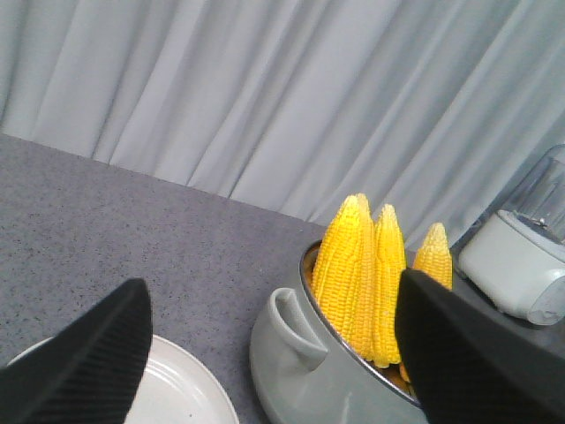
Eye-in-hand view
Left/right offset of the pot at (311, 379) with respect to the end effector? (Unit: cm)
3.5cm right.

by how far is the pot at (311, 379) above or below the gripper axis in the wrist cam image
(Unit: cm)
20.7cm down.

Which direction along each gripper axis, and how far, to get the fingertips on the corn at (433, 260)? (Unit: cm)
17.9cm right, 17.1cm down and 31.3cm forward.

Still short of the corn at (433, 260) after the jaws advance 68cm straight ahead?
No.

